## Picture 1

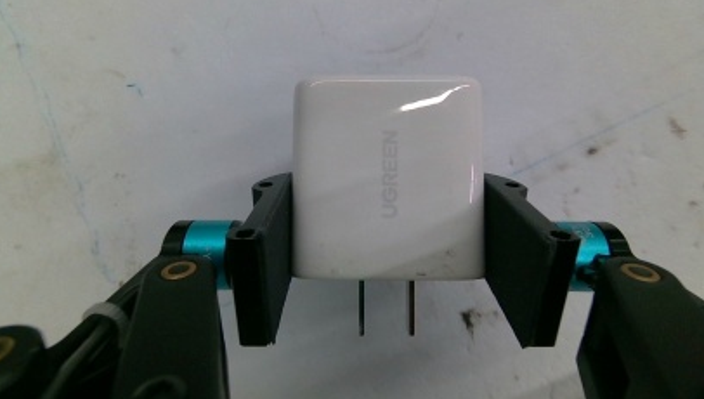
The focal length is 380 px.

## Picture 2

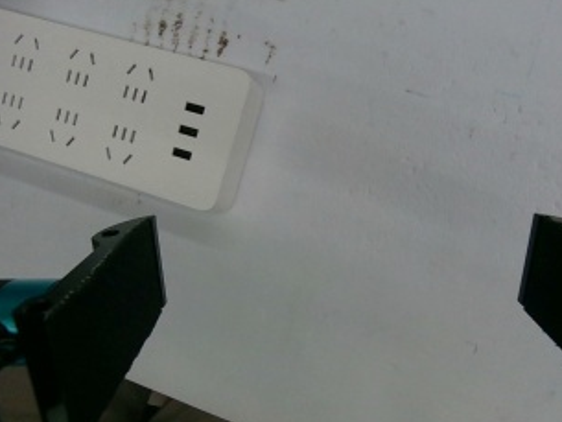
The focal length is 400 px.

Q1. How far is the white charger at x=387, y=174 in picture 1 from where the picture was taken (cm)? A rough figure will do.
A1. The white charger at x=387, y=174 in picture 1 sits 8 centimetres from the camera.

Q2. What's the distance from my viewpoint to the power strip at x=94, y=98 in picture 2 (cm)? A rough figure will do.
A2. The estimated depth of the power strip at x=94, y=98 in picture 2 from the camera is 25 centimetres.

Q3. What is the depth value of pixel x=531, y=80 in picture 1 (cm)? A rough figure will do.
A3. The distance between the lens and pixel x=531, y=80 in picture 1 is 14 centimetres.

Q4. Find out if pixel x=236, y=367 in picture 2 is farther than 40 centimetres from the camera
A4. no

